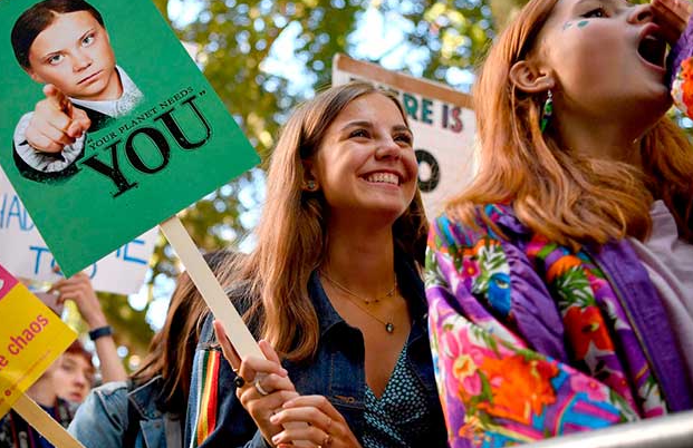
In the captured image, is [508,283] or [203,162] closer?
[508,283]

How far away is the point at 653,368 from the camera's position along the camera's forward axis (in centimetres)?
202

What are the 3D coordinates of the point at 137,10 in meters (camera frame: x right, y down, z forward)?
(-0.54, -0.55, 3.03)

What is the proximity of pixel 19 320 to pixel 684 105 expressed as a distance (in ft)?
6.21

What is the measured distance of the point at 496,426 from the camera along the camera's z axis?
1.96 metres

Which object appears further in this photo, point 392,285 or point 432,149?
point 432,149

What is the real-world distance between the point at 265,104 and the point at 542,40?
7.75 metres

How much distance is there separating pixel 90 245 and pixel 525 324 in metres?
1.30

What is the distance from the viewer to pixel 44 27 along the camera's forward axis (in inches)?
119

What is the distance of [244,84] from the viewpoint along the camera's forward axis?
1016cm

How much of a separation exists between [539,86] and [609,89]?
18 centimetres

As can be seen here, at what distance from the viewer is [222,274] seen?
356 cm

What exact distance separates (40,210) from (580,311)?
4.79ft

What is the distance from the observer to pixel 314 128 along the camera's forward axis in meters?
3.49

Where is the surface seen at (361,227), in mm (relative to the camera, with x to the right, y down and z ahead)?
(40, 11, 3285)

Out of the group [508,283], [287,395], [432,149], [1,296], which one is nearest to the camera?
[508,283]

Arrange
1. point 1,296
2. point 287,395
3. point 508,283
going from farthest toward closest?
point 1,296, point 287,395, point 508,283

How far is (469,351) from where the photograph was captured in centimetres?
202

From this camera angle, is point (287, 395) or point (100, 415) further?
point (100, 415)

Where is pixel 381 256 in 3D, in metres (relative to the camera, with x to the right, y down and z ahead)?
(0.10, 0.09, 3.30)

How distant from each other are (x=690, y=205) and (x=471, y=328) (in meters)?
0.66

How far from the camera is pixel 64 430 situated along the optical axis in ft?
10.0

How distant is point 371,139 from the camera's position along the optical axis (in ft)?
11.1
